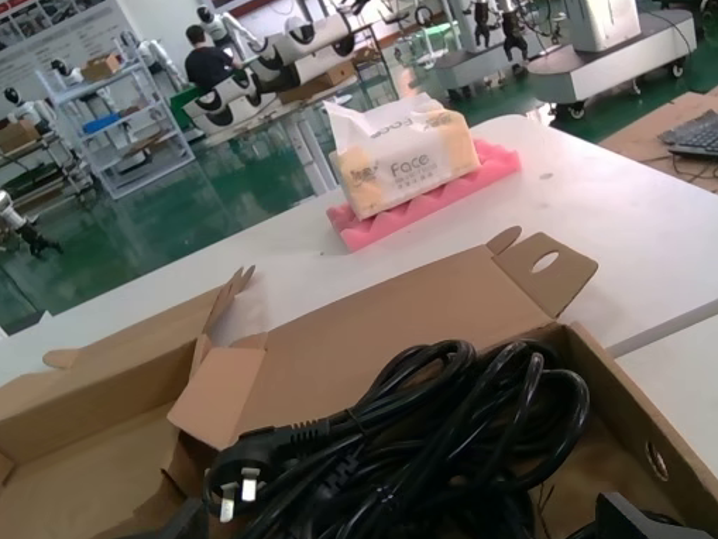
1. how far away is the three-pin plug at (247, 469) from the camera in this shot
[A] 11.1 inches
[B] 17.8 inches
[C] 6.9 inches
[A]
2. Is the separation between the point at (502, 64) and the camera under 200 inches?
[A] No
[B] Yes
[B]
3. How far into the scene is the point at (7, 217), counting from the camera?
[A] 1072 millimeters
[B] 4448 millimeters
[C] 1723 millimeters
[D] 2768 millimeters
[D]
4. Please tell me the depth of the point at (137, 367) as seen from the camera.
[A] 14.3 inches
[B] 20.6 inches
[B]
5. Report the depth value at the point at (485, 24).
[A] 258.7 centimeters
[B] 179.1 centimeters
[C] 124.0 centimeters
[A]
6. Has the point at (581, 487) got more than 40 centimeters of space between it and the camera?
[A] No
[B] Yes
[A]
